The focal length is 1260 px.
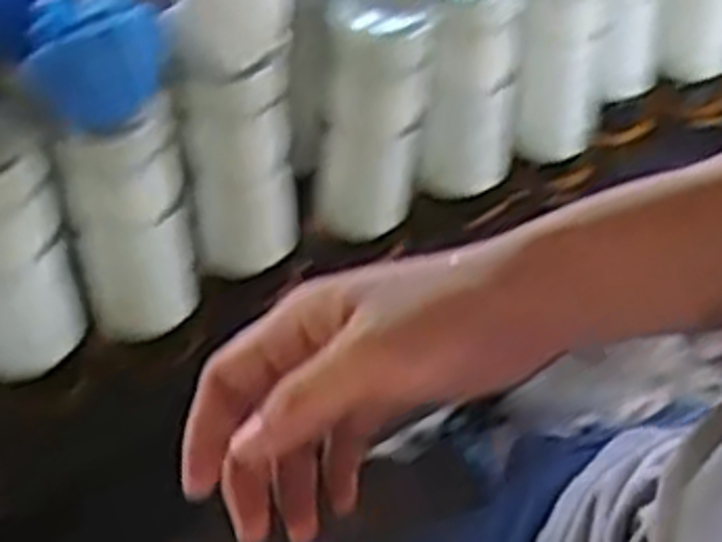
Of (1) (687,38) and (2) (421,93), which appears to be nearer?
(2) (421,93)

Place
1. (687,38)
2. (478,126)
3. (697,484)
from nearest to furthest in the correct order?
(697,484), (478,126), (687,38)

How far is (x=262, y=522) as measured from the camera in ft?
1.64

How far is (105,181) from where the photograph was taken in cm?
69.8

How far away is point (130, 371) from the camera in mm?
803

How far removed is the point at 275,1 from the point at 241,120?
0.07 m

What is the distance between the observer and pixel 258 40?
28.10 inches

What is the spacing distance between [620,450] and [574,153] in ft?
1.24

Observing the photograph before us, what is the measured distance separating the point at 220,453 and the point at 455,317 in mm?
109

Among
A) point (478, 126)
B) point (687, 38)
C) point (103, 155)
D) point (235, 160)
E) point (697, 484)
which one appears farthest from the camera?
point (687, 38)

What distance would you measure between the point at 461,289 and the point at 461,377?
0.110 feet

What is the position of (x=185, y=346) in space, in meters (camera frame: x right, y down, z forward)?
(-0.114, 0.049, 0.815)

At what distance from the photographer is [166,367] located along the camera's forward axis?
2.655ft

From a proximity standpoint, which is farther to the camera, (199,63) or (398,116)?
(398,116)

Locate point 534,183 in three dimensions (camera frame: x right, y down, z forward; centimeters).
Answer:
(12.8, -6.5, 92.8)

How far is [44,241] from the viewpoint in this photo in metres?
0.72

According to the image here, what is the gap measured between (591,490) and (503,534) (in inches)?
1.82

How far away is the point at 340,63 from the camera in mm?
774

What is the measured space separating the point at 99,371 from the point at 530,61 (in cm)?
34.7

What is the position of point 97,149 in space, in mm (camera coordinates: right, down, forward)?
(-143, -66, 685)

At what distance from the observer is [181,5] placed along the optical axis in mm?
696

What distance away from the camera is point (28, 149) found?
673mm

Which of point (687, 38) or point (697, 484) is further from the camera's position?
point (687, 38)
